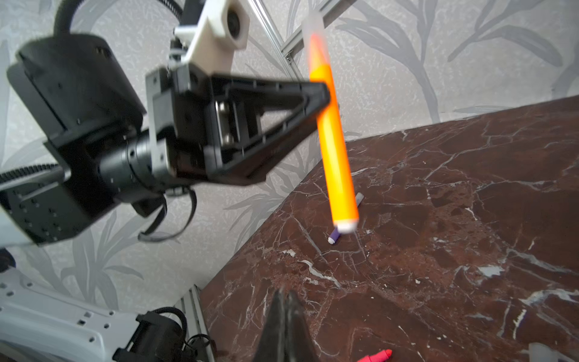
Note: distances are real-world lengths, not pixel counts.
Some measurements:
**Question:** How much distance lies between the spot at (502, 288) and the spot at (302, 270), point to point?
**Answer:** ~28.6 centimetres

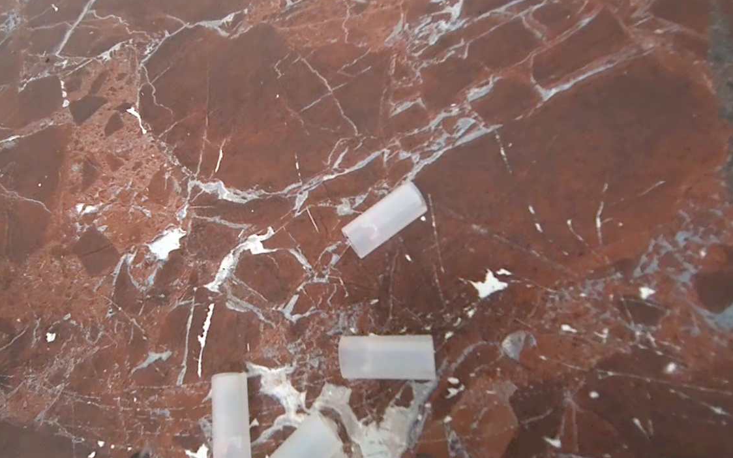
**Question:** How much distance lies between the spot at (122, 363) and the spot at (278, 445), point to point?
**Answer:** ~8.7 centimetres

